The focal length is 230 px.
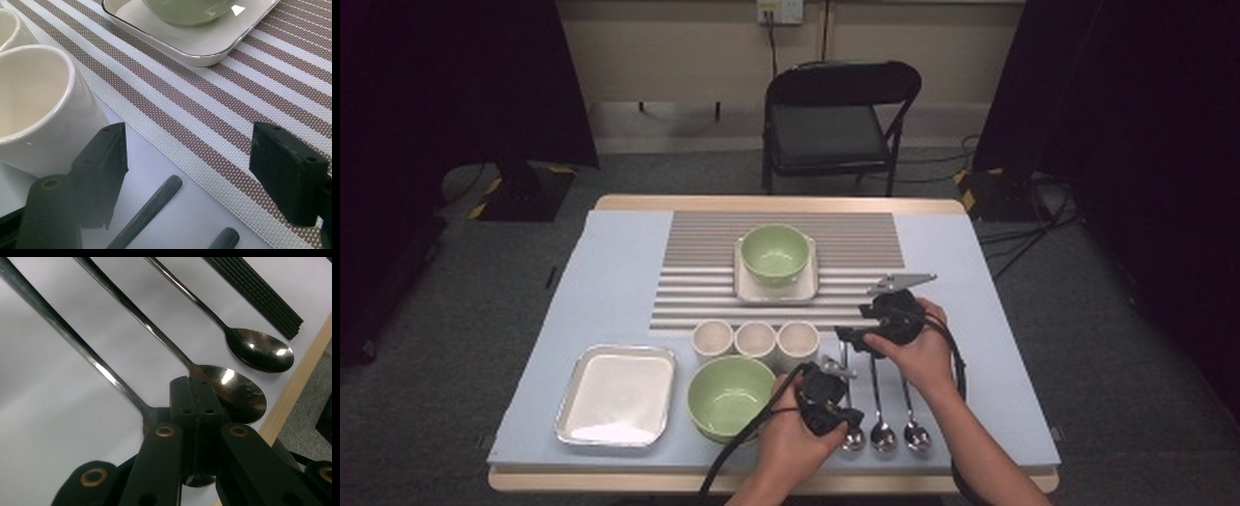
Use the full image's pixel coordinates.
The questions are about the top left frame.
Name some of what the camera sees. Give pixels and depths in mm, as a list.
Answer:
- cream ceramic cup (17, 104): 139 mm

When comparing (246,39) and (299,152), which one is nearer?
(299,152)

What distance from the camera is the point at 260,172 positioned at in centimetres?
9.3

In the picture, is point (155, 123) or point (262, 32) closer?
point (155, 123)

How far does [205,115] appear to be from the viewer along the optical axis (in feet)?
0.557

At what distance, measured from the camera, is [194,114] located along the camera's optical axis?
0.172 metres

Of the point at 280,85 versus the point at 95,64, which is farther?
the point at 95,64

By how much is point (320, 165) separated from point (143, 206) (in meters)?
0.104

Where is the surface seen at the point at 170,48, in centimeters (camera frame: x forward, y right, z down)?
(18.5, 0.4, -6.3)

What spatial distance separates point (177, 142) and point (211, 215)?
0.053 m

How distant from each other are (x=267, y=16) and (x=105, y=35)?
0.163m

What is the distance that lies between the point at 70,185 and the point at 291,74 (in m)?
0.182

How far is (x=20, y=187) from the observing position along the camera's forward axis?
159 millimetres

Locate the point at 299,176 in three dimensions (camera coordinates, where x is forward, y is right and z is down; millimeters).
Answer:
(70, 42, 16)

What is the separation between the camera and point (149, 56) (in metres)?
0.208

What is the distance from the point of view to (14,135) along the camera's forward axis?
3.80 inches

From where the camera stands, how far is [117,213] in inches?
5.60

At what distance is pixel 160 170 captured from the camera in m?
0.153
